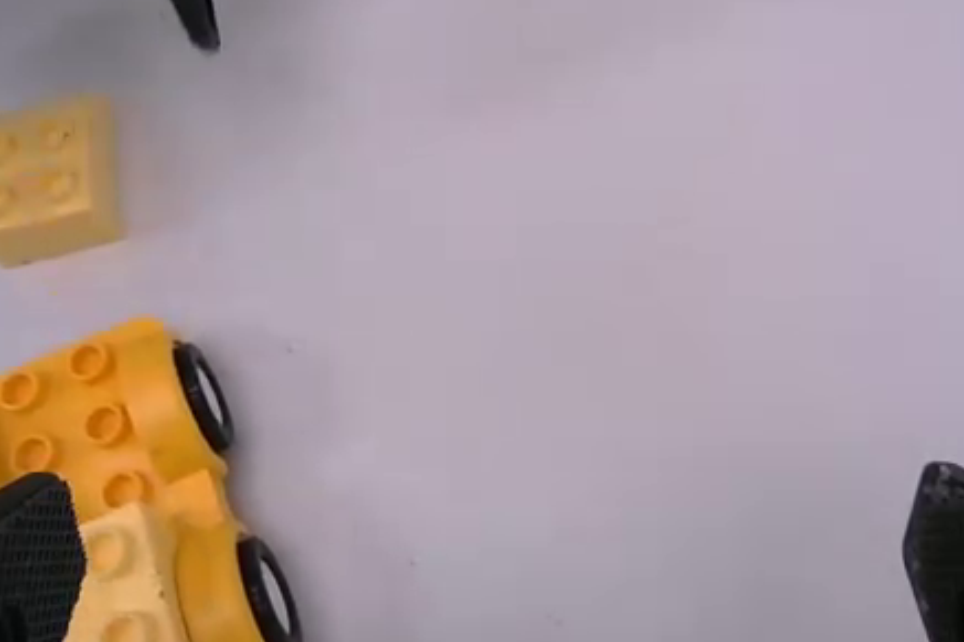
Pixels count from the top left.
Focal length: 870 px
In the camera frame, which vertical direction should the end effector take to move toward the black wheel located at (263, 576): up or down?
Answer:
Down
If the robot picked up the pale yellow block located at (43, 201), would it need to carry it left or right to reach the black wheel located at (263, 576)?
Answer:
Right
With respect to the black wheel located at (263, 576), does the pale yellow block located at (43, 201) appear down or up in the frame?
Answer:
Up
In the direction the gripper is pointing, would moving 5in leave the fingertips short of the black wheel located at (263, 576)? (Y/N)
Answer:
N
